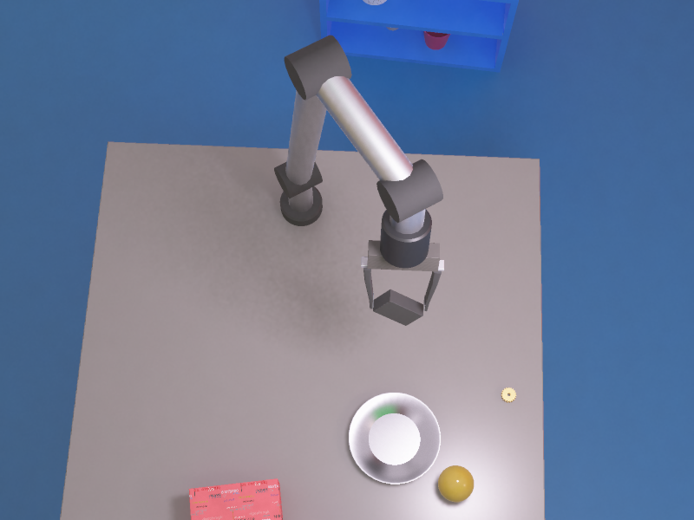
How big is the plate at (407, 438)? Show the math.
Physical span: about 17.2 cm
Edge pixels: (349, 438), (440, 438)
Apparent span = 440 - 349 = 91 px
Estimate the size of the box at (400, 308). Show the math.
Physical span: about 7.7 cm
Edge pixels: (376, 298), (419, 317)
Apparent span = sqrt((419 - 376)^2 + (317 - 298)^2) = 47 px
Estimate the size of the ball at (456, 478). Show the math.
Physical span: about 6.4 cm
Edge pixels: (456, 465), (456, 501)
Apparent span = 501 - 465 = 36 px
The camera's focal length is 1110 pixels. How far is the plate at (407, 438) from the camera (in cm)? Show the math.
Depth = focal length * physical span / apparent span = 1110 * 17.2 / 91 = 209.8 cm
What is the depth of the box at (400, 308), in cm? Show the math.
Depth = focal length * physical span / apparent span = 1110 * 7.7 / 47 = 181.9 cm
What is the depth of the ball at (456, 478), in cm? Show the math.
Depth = focal length * physical span / apparent span = 1110 * 6.4 / 36 = 197.3 cm
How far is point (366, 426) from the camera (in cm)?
210.5
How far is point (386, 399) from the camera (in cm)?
211.5
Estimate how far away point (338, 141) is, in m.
3.119
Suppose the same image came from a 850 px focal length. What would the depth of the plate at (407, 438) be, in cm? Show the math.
Depth = focal length * physical span / apparent span = 850 * 17.2 / 91 = 160.7 cm
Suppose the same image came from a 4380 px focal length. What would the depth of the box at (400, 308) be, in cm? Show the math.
Depth = focal length * physical span / apparent span = 4380 * 7.7 / 47 = 717.6 cm
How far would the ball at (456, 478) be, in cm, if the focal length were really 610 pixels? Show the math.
Depth = focal length * physical span / apparent span = 610 * 6.4 / 36 = 108.4 cm
